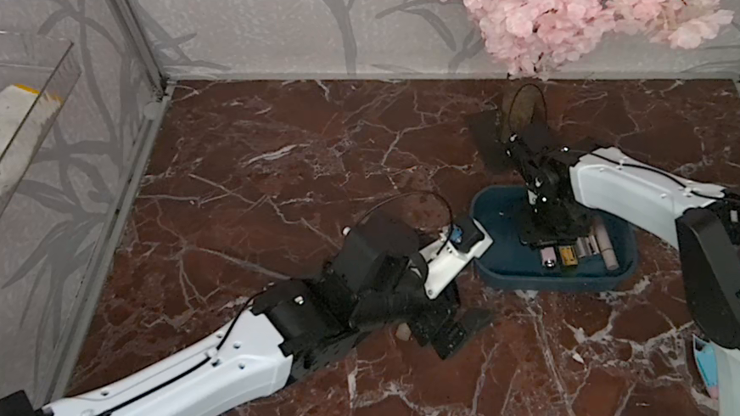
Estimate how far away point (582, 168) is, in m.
0.707
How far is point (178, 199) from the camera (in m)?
1.060
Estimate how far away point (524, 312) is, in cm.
92.5
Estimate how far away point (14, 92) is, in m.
0.767
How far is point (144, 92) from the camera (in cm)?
124.0
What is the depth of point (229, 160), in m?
1.113
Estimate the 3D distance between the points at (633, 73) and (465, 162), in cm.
42.9
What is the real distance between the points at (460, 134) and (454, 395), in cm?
46.1
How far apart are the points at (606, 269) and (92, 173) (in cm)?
86.5
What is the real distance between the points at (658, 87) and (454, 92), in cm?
39.8
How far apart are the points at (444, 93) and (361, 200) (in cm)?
28.8
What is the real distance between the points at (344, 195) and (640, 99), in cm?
59.7
